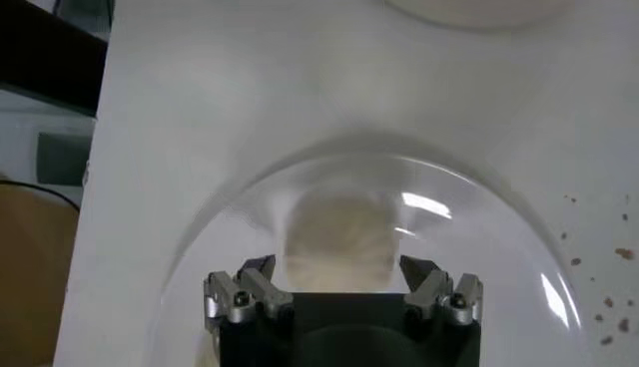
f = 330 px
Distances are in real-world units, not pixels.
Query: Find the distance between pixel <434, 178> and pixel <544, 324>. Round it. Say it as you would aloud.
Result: Six inches
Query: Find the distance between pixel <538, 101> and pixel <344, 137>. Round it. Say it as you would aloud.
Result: Seven inches
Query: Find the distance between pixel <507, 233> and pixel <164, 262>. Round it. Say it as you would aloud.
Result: Eleven inches
